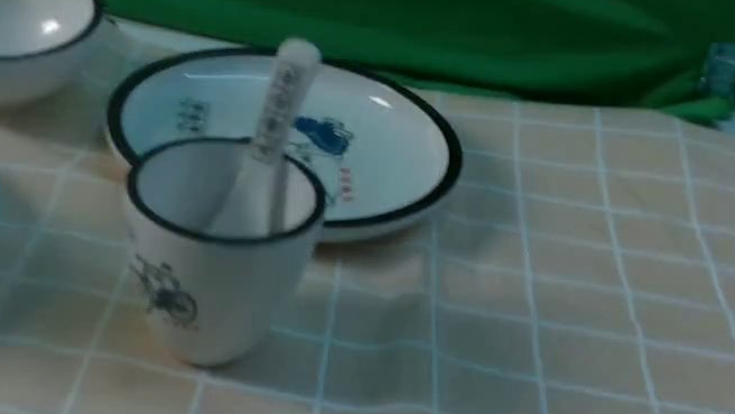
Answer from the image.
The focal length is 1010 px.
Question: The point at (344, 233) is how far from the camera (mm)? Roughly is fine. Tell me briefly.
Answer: About 480 mm.

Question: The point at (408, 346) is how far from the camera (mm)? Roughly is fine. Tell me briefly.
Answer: About 444 mm.

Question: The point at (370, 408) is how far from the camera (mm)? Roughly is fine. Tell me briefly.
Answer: About 406 mm.

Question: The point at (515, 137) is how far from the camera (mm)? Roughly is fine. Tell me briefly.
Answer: About 621 mm.

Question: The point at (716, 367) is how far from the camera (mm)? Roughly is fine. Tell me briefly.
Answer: About 474 mm.

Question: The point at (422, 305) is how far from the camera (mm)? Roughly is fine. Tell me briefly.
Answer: About 470 mm.

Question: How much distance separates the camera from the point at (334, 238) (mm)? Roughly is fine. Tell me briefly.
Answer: Around 481 mm.

